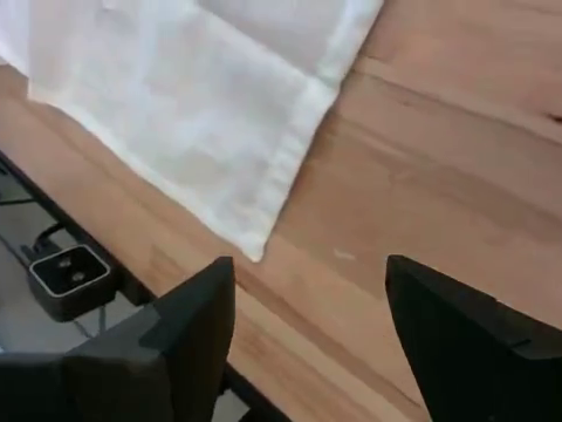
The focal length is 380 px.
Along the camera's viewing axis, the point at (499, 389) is 6.1 cm out.
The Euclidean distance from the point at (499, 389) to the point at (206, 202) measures 18.0 cm.
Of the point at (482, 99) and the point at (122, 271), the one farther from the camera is the point at (122, 271).
